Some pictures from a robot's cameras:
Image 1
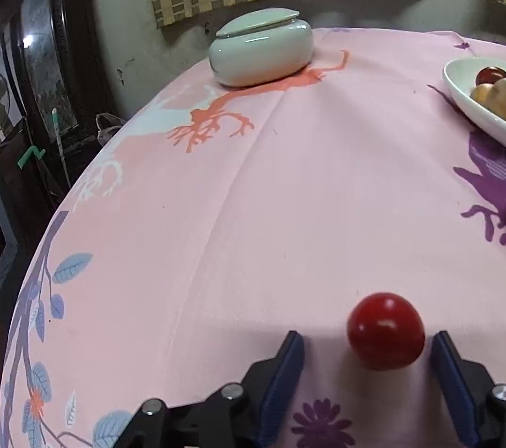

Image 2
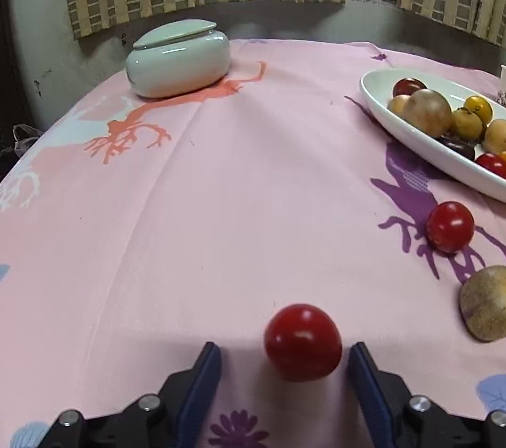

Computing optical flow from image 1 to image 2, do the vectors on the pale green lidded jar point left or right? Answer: left
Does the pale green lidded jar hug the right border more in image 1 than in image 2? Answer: yes
